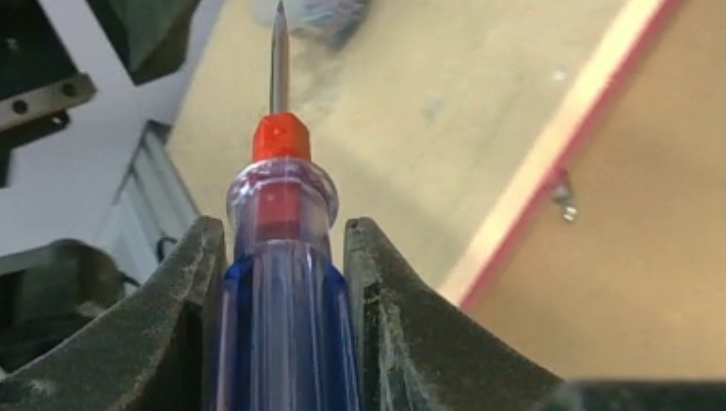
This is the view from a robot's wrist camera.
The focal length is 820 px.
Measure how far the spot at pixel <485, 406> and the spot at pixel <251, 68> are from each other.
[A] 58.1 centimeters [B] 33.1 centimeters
A
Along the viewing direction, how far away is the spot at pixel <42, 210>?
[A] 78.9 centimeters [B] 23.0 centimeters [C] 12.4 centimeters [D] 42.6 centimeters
A
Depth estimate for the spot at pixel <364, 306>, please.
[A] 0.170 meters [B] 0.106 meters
B
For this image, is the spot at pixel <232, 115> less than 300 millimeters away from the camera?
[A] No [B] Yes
A
